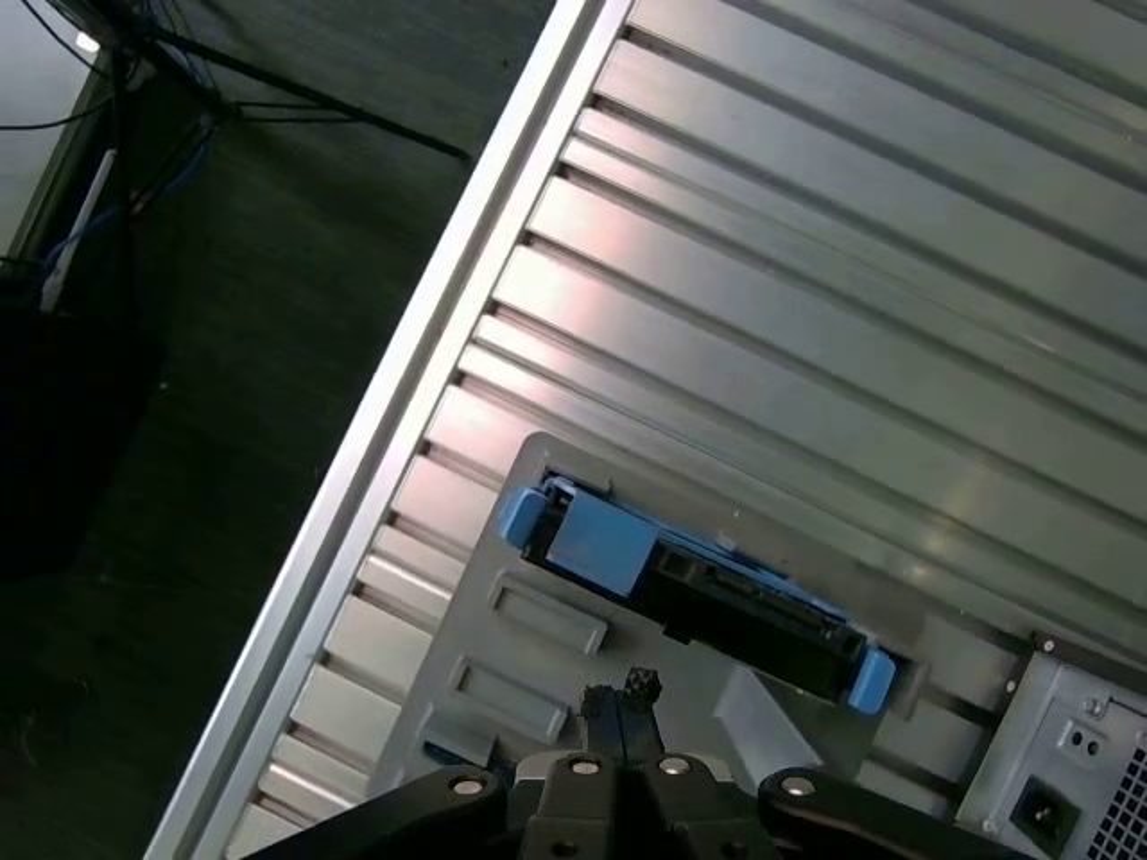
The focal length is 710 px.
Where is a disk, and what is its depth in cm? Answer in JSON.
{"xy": [692, 590], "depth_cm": 20.3}
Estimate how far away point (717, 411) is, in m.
0.358
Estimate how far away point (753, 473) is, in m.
0.357
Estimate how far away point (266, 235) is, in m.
1.209
